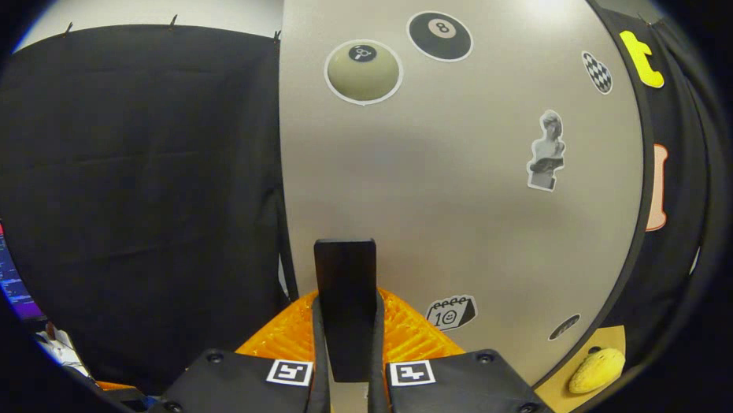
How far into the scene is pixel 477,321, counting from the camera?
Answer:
Approximately 16.6 centimeters
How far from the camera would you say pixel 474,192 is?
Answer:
Approximately 14.7 centimeters
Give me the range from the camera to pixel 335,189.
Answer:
Approximately 14.4 centimeters
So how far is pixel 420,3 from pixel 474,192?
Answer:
Approximately 15.7 centimeters
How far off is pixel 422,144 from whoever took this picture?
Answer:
Approximately 14.1 centimeters
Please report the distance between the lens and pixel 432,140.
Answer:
Approximately 14.1 centimeters
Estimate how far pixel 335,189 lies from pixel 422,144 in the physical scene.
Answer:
Approximately 6.0 centimeters
